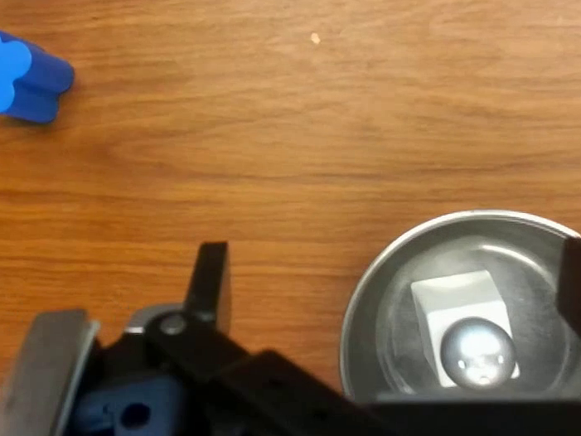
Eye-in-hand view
depth from camera for the surface at (26,148) Answer: ~13.0 inches
depth from camera for the surface at (530,96) Answer: ~11.2 inches
depth from camera for the bottle seen at (462,312) Answer: ~10.0 inches
depth from camera for the surface at (105,16) Answer: ~12.6 inches
